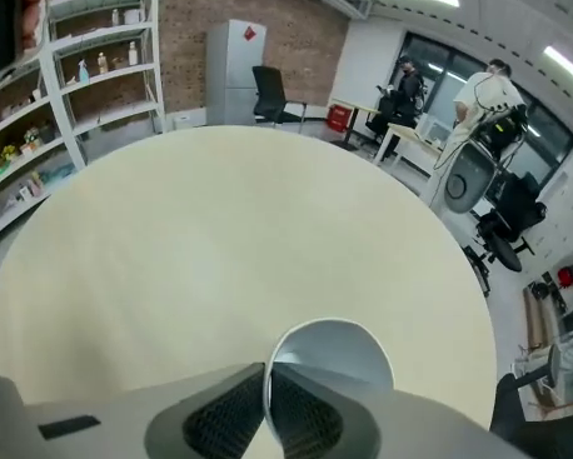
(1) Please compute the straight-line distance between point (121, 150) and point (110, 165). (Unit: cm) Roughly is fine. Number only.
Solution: 8
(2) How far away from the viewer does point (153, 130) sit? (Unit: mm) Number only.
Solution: 2155
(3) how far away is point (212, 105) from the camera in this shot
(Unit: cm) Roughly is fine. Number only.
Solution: 243
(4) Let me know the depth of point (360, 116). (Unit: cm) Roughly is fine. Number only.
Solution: 397
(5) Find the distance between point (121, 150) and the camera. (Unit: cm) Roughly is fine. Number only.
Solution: 39
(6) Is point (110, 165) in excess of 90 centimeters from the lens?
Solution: no
